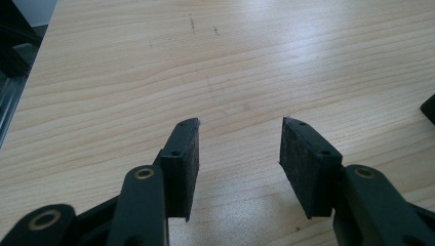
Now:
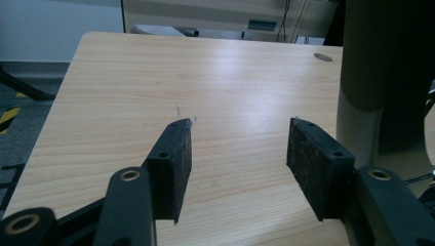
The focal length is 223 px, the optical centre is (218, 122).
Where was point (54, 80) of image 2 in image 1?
hidden
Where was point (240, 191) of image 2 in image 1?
[284, 111]
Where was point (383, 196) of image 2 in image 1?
on the gripper
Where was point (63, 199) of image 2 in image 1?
[60, 141]
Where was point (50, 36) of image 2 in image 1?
out of view
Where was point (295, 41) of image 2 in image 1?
out of view
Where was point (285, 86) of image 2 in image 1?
out of view
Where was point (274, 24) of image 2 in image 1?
out of view
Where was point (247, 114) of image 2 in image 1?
[287, 14]
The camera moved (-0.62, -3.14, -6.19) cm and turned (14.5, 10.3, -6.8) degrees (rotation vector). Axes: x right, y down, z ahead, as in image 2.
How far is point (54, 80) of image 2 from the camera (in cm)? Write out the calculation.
Match in image 1: hidden, so can't triangulate
Depth by eye ≈ 130.3 cm
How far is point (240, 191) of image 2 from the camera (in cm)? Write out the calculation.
Match in image 1: (284, 111)
Lens distortion: small
Without the rotation = (284, 111) rotated by (-14.5, -10.3, 6.8) degrees = (241, 173)
Shift in y = 173 - 191 = -18 px
Pixels from centre = 173 - 122 = 51 px
Depth = (focal length × move down - pixels from centre × move ahead) / shift = (223 × (-3.14) - 51 × (-6.19)) / (-18) = (-700.22 - (-315.69)) / (-18) = -384.53 / (-18) = 21.4 cm
